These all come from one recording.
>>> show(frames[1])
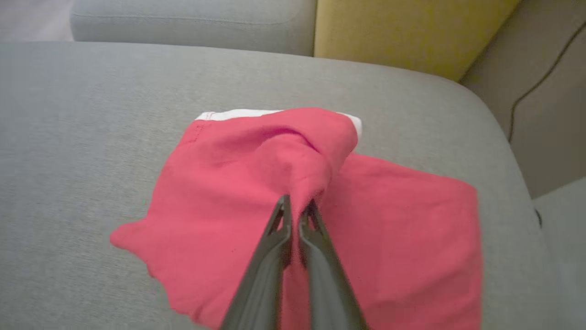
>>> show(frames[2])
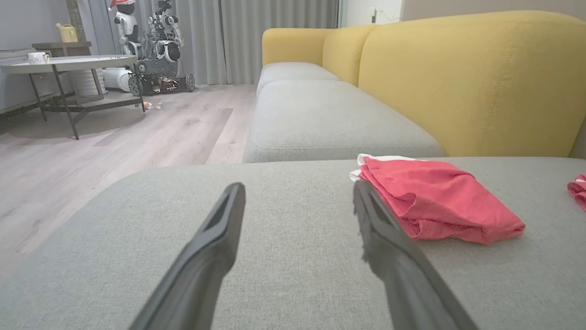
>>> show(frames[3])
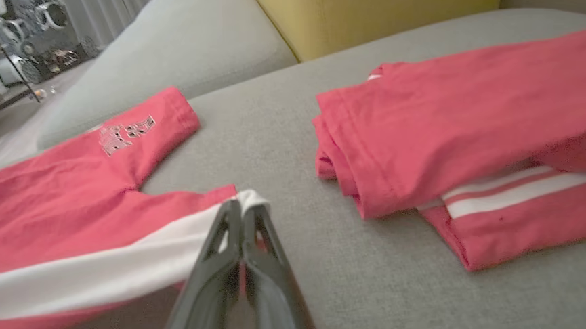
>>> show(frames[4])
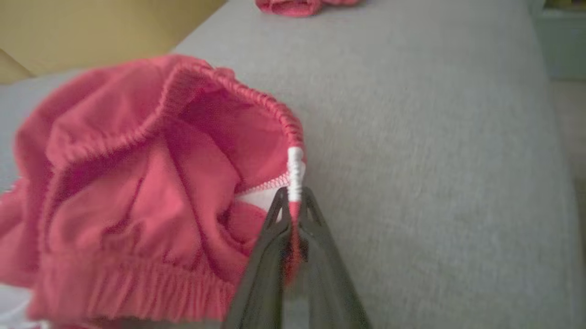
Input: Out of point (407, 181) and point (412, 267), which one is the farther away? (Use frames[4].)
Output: point (407, 181)
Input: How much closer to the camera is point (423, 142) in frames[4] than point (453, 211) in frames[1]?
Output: 80mm
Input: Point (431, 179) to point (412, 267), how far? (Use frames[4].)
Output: 53mm
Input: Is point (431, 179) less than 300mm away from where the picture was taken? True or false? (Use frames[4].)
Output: true
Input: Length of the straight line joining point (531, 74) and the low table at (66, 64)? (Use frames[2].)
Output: 2176mm
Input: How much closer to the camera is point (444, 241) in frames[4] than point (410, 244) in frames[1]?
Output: 84mm
